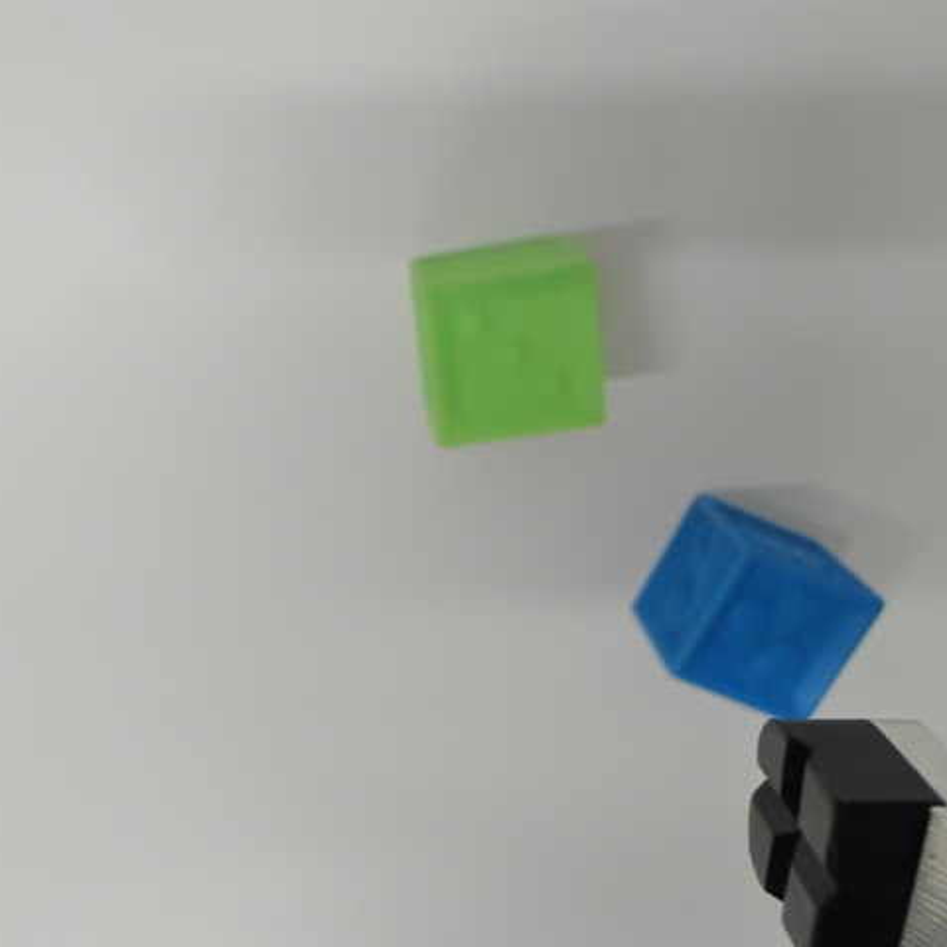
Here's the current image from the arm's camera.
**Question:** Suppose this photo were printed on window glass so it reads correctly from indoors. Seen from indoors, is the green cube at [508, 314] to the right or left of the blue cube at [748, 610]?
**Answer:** left

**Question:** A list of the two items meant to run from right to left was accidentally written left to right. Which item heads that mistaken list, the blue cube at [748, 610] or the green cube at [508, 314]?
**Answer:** the green cube

